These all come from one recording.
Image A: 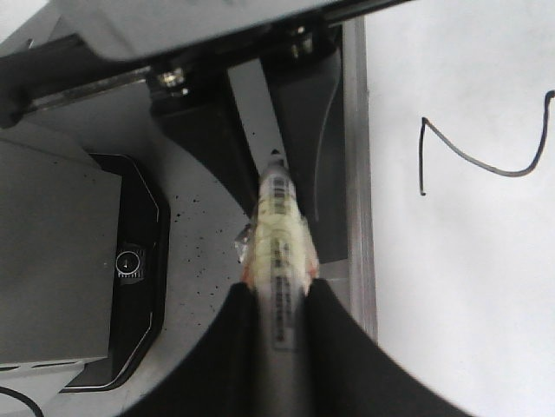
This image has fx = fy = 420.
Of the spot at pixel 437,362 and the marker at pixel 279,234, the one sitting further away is the spot at pixel 437,362.
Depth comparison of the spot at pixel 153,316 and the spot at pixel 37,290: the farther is the spot at pixel 153,316.
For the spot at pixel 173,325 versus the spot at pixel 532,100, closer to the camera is the spot at pixel 532,100.
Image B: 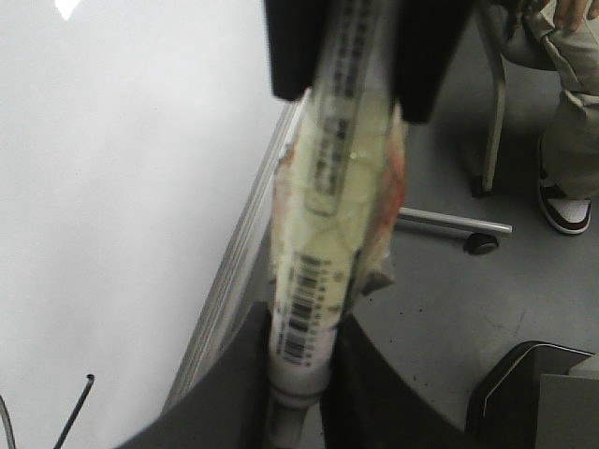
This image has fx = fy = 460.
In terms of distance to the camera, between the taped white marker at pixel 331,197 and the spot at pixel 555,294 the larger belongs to the spot at pixel 555,294.
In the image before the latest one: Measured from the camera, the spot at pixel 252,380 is 91 millimetres away.
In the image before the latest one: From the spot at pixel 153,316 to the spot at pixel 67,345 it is 288 millimetres.
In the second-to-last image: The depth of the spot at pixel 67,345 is 696 millimetres.
